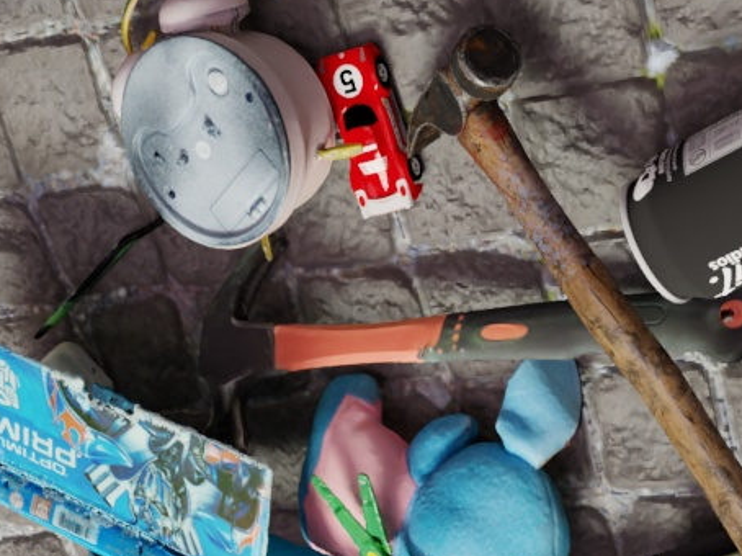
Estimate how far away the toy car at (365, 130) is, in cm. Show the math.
Endpoints: (334, 52), (389, 213)
Physical size ≈ 9.5 cm
Size in pixels = sqrt((389 - 334)^2 + (213 - 52)^2) = 170 px
Focal length ≈ 1500 px
Distance from the camera = focal length * physical size / size in pixels = 1500 * 9.5 / 170 = 83.8 cm
